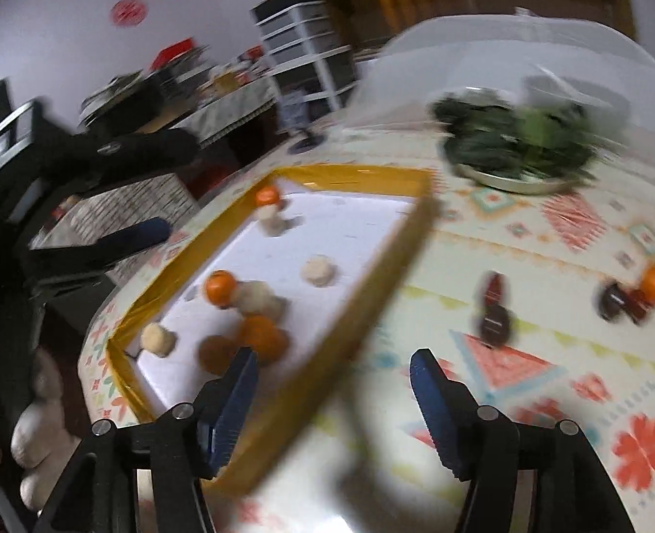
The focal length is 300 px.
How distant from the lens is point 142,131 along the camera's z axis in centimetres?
105.9

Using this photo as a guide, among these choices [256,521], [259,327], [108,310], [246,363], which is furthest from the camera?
[108,310]

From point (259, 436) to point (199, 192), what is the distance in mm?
1596

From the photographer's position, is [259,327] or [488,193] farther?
[488,193]

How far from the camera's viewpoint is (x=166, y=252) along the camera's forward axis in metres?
0.441

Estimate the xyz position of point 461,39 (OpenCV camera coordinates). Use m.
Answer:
(0.225, -0.390, 0.360)

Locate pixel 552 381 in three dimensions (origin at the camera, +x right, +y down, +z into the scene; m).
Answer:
(0.141, 0.071, 0.136)

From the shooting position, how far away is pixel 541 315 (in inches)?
6.68

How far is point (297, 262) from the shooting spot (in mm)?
297

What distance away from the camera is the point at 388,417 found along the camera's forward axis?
164 mm

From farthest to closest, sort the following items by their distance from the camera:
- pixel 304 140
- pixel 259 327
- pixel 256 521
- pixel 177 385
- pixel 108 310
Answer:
pixel 304 140
pixel 108 310
pixel 177 385
pixel 259 327
pixel 256 521

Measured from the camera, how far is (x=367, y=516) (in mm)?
122

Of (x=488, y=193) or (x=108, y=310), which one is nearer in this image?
(x=488, y=193)

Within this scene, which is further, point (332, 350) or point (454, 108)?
point (454, 108)

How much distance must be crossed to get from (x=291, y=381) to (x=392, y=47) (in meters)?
0.536

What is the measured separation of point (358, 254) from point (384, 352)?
0.343 ft

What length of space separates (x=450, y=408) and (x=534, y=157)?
29.7cm

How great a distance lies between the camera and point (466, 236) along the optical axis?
24.9 centimetres

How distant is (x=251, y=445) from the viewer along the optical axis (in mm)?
140

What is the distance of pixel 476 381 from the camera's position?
15.9 cm

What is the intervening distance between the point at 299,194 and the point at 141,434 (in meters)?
0.365

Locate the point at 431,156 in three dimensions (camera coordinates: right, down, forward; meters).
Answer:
(0.142, -0.152, 0.373)

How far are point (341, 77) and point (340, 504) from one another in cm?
159.5
